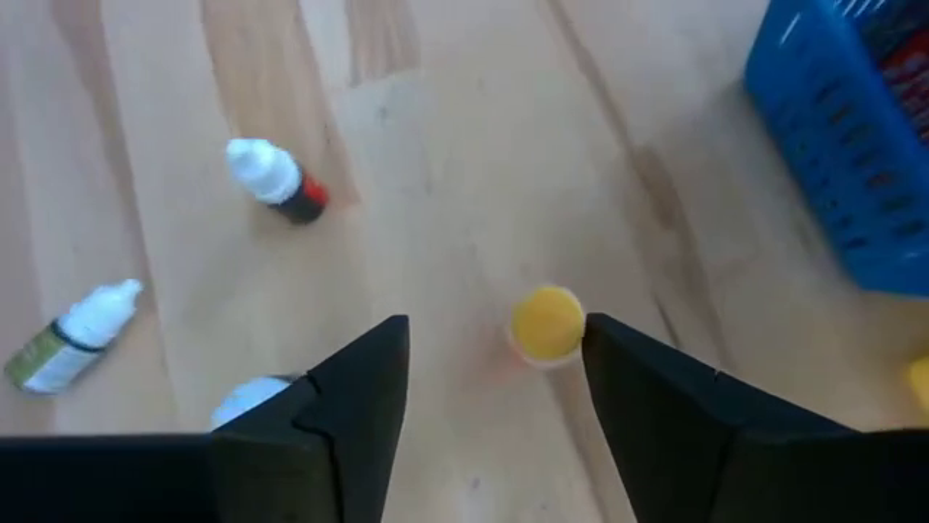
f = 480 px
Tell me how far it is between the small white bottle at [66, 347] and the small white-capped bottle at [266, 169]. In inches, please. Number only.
3.9
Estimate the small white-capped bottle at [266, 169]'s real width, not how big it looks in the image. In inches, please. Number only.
0.7
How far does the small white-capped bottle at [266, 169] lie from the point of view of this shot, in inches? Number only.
5.7
